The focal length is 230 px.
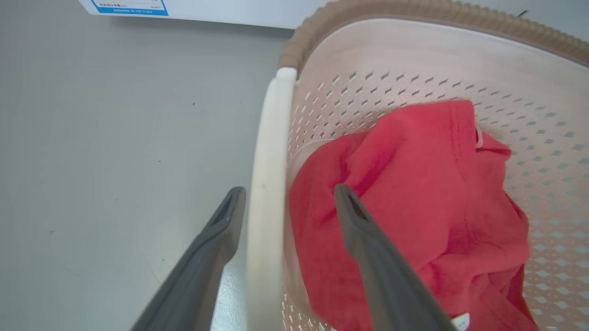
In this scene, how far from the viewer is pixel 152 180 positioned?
0.24 meters

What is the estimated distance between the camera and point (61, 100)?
24.2cm

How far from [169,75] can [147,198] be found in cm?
14.7

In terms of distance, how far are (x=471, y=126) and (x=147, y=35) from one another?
364 mm

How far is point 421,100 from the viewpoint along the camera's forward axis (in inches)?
7.98

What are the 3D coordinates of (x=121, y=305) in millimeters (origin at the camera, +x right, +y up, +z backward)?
(-162, -123, -204)

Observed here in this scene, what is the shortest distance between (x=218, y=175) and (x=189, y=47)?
166mm

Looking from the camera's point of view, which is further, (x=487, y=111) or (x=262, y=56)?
(x=262, y=56)

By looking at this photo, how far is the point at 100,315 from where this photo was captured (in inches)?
7.86

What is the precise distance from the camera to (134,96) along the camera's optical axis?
255 millimetres

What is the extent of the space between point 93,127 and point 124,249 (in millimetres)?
139

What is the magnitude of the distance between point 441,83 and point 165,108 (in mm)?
284

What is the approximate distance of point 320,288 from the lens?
17.1 centimetres

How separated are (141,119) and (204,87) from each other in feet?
0.26

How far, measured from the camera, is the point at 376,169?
0.18 meters

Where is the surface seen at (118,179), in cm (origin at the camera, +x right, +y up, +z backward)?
(-18.9, -0.5, -23.8)

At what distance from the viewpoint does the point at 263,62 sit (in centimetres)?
28.6

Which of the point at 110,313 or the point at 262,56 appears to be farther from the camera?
the point at 262,56

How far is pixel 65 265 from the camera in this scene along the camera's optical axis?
21.4 cm

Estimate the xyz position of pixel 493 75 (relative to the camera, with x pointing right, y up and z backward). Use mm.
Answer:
(162, 80, -177)
